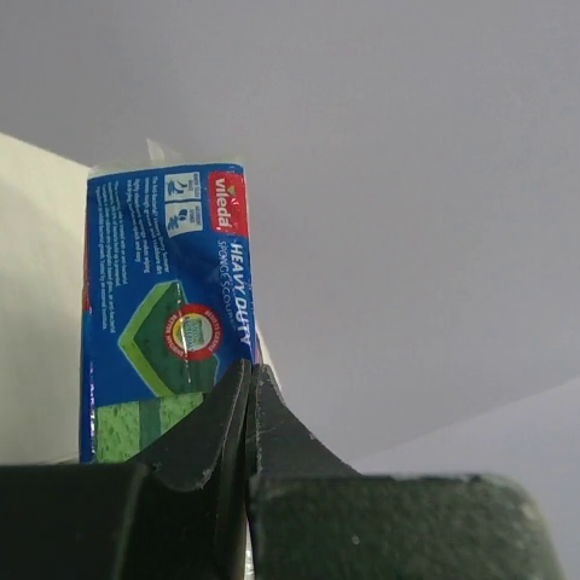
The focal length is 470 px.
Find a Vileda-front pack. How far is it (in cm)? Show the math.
Location: (168, 323)
Edges: (83, 312), (253, 312)
Apparent size = 253 - 83 = 170 px
Real size: about 5.8 cm
Depth = focal length * real size / apparent size = 470 * 5.8 / 170 = 16.0 cm
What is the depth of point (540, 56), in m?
0.449
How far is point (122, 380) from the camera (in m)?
0.151
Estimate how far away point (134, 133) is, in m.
0.467
